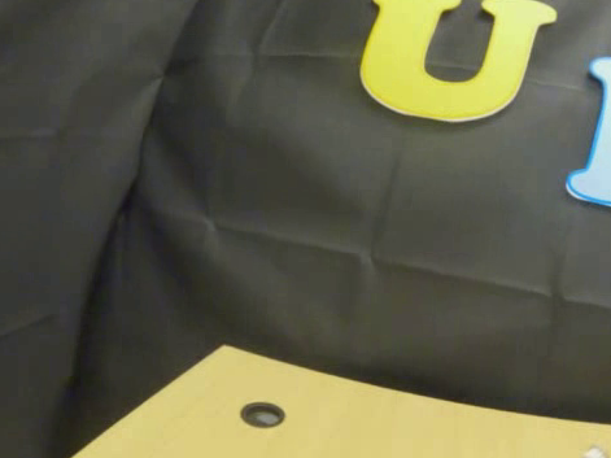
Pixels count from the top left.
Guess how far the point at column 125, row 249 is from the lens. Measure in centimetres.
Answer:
99.8 cm
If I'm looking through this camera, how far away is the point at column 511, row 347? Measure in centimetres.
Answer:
64.8 cm
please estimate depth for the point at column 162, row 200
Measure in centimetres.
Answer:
93.6 cm
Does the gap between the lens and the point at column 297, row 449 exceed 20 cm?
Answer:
yes
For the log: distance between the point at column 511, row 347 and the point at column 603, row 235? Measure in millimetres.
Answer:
290 mm
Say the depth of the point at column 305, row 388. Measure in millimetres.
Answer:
621 mm
